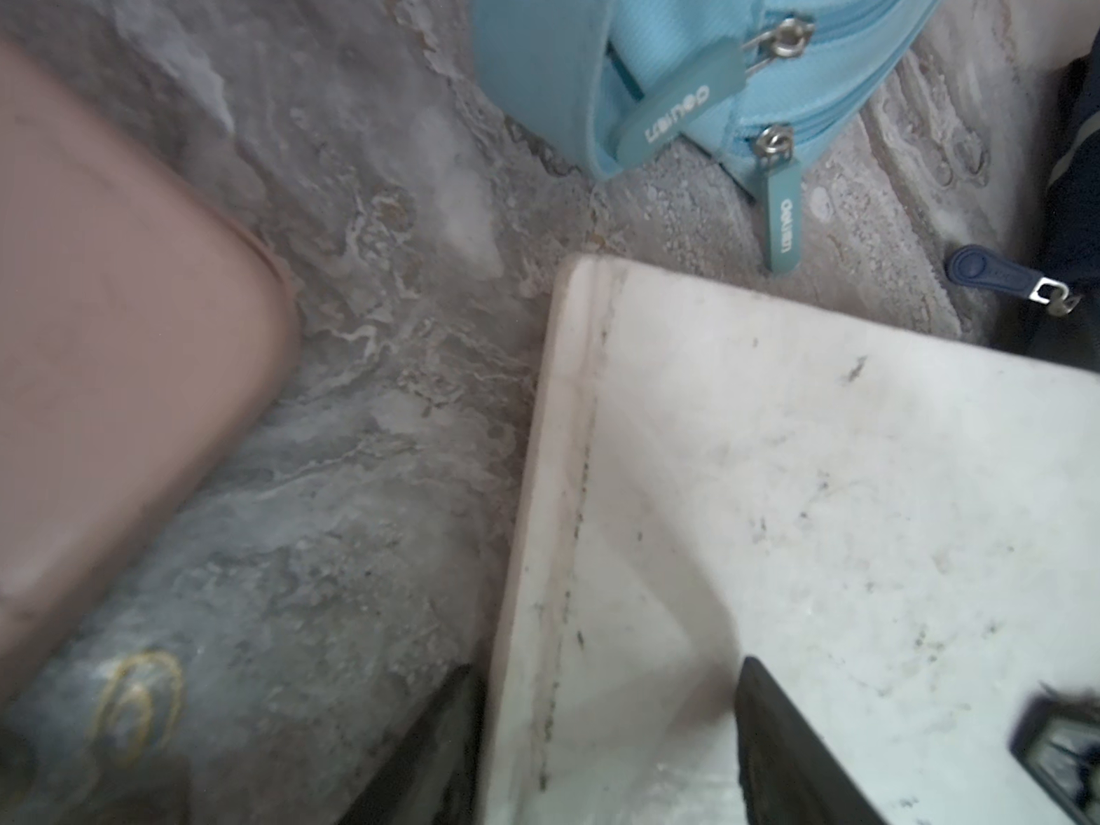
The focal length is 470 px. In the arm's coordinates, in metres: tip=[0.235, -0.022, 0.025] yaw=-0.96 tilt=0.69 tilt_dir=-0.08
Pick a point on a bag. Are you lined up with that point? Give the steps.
Bag: pixel (617, 67)
Spot straight below the gripper: (603, 689)
Error right in the image ≈ 0.003 m
Error up in the image ≈ 0.121 m
Image right, in the arm's axes = (cos(yaw), sin(yaw)) = (cos(-0.96), sin(-0.96)) = (0.574, -0.819)
Image up, in the arm's axes = (-sin(yaw), cos(yaw)) = (0.819, 0.574)
Move = error right × image right + error up × image up = 0.003 × (0.574, -0.819) + 0.121 × (0.819, 0.574) = (0.101, 0.067) m
Goal = tip + move = (0.235, -0.022) + (0.101, 0.067) = (0.336, 0.045) m
Distance to move = √(0.101² + 0.067²) = 0.121 m
Lined up (within 0.02 m)? 0.121 ≥ 0.02, so no
